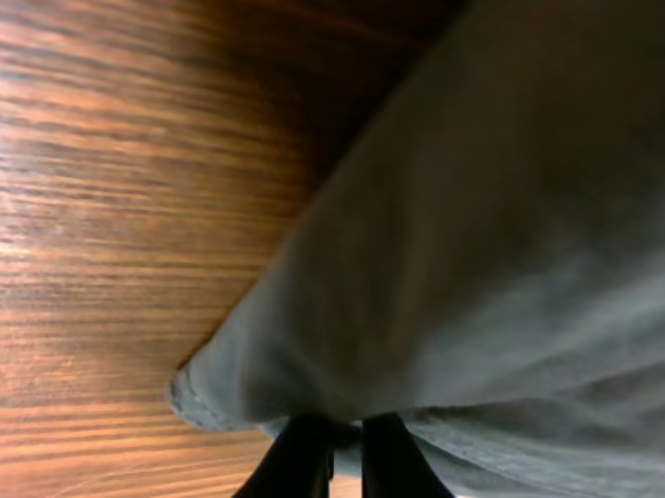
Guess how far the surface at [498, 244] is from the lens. 8.1 cm
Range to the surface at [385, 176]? 7.7 cm
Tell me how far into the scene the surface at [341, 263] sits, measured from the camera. 8.4 cm
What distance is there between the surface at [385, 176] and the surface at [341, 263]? 1.8 cm
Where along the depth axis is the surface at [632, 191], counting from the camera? 7.8 cm
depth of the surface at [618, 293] 9.4 cm
